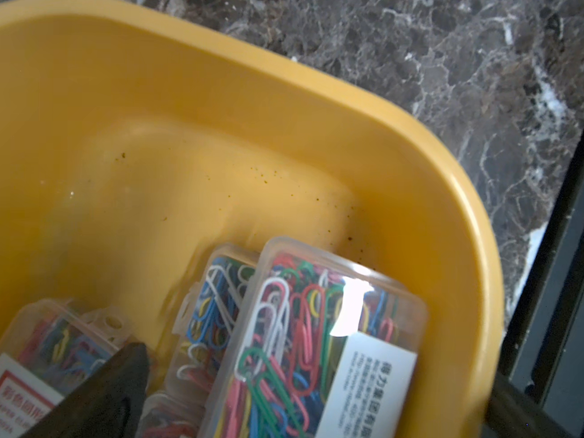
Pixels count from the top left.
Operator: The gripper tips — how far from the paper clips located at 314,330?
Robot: 1.7 cm.
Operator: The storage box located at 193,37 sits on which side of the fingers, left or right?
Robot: Left.
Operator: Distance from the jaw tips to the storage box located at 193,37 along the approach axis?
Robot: 2.5 cm.
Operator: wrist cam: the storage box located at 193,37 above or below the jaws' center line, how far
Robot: 8.5 cm up.
